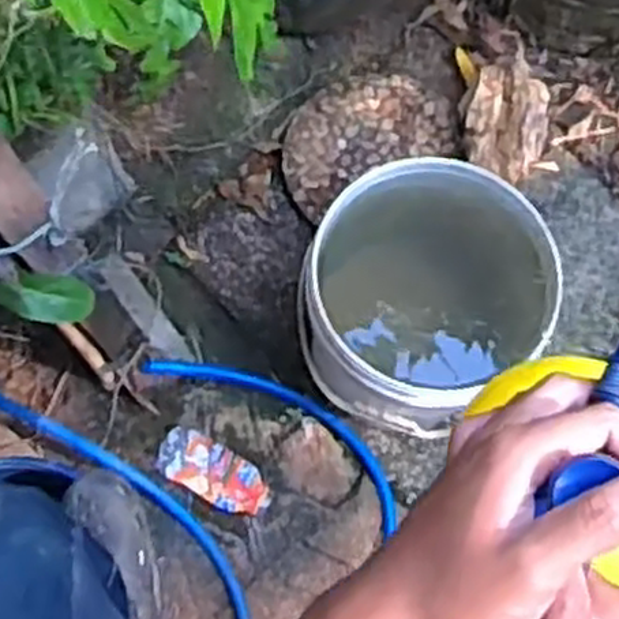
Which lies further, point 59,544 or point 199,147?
point 199,147

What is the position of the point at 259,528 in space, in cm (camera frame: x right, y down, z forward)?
(-7.1, 31.1, 145.3)

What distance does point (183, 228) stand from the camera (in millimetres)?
1603

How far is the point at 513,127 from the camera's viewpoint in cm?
152.4

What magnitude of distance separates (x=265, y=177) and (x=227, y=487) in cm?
49.4

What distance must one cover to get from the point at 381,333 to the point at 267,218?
46.12 inches

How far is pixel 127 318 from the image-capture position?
1436 millimetres

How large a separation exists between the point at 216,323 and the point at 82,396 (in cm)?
22.8

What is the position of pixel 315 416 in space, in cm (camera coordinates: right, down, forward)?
(0.9, 16.0, 152.7)

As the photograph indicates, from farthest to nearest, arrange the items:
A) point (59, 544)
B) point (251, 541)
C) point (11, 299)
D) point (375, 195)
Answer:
point (251, 541) > point (375, 195) > point (11, 299) > point (59, 544)

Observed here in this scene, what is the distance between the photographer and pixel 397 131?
1.62m

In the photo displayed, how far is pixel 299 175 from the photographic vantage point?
1.61 metres

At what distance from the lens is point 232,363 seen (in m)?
1.55

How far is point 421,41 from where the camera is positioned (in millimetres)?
1712

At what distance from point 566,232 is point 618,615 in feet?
4.04

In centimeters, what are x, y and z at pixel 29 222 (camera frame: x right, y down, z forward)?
(-28.3, -8.7, 102.2)

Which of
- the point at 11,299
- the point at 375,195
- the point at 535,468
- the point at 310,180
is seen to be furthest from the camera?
the point at 310,180

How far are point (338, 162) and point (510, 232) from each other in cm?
41.1

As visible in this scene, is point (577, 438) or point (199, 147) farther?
point (199, 147)

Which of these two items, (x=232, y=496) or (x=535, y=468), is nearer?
(x=535, y=468)

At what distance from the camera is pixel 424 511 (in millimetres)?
429

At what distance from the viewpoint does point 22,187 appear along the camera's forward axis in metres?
0.98

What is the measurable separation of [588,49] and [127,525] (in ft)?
3.65
